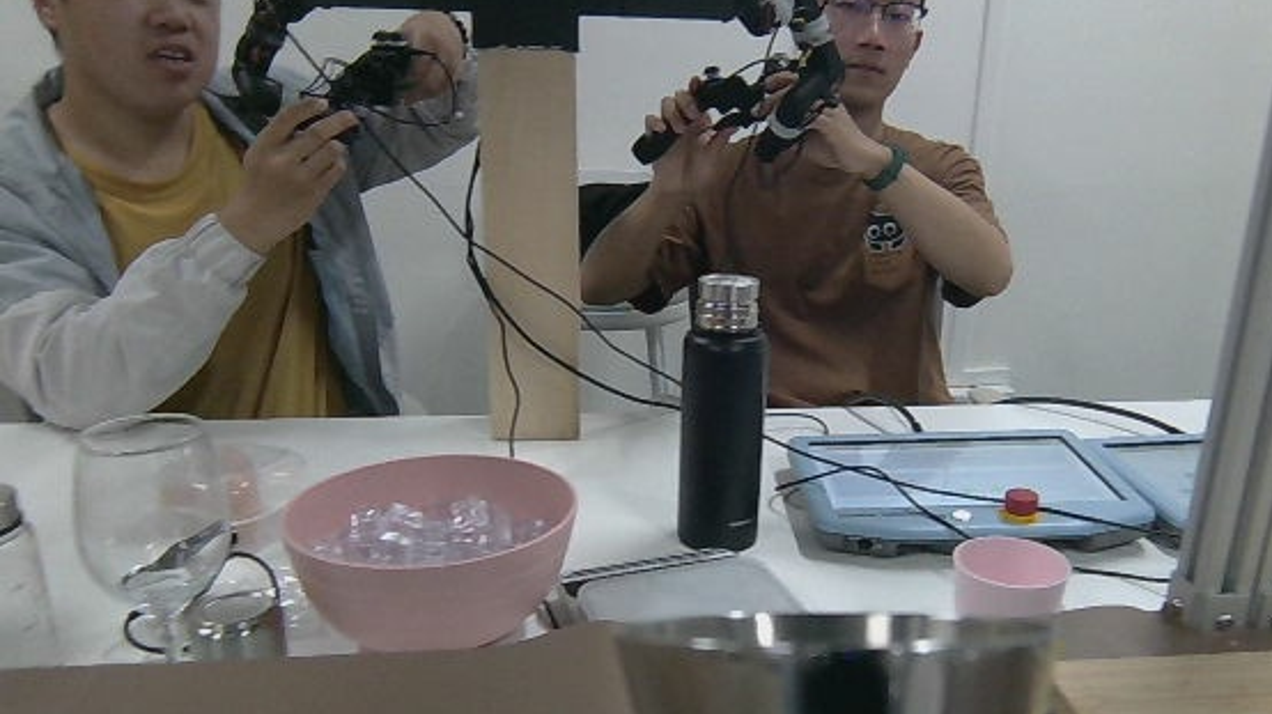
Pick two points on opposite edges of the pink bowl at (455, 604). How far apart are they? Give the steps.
Real size ≈ 16.9 cm
Edge pixels: (291, 557), (566, 547)
Size in the image = √((566 - 291)² + (557 - 547)²) = 275 px
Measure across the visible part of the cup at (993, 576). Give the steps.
Real size ≈ 7.8 cm
Edge pixels: (954, 576), (1068, 576)
Size in the image = 1068 - 954 = 114 px
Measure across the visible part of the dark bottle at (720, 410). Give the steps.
Real size ≈ 6.5 cm
Edge pixels: (682, 409), (762, 413)
Size in the image = √((762 - 682)² + (413 - 409)²) = 80 px
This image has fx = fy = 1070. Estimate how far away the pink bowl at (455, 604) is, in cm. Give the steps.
Depth = focal length · real size / size in the image = 1070 · 16.9 / 275 = 65.8 cm
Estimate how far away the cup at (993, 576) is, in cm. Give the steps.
Depth = focal length · real size / size in the image = 1070 · 7.8 / 114 = 73.2 cm
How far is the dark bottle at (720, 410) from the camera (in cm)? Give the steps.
Depth = focal length · real size / size in the image = 1070 · 6.5 / 80 = 86.9 cm
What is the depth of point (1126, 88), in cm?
243.9
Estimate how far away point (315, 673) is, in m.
0.520
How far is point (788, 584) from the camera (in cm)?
84.3
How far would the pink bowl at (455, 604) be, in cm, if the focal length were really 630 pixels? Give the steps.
Depth = focal length · real size / size in the image = 630 · 16.9 / 275 = 38.7 cm
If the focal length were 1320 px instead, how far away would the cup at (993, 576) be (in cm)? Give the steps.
Depth = focal length · real size / size in the image = 1320 · 7.8 / 114 = 90.3 cm
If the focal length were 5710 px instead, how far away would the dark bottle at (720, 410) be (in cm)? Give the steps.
Depth = focal length · real size / size in the image = 5710 · 6.5 / 80 = 463.9 cm
